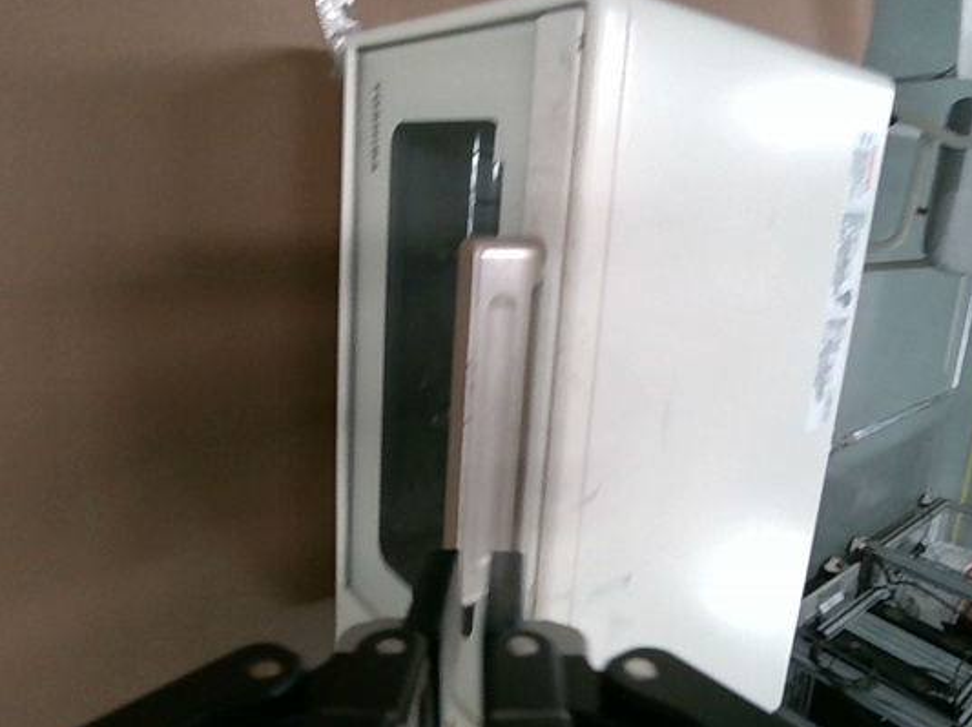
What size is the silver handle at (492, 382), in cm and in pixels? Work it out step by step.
Real size ~ 12.8 cm
Opposite edges: (478, 597), (502, 239)
Size in the image = sqrt((502 - 478)**2 + (597 - 239)**2) = 359 px
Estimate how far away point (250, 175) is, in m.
0.35
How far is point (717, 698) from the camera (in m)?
0.10
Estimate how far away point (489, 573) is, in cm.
13.6
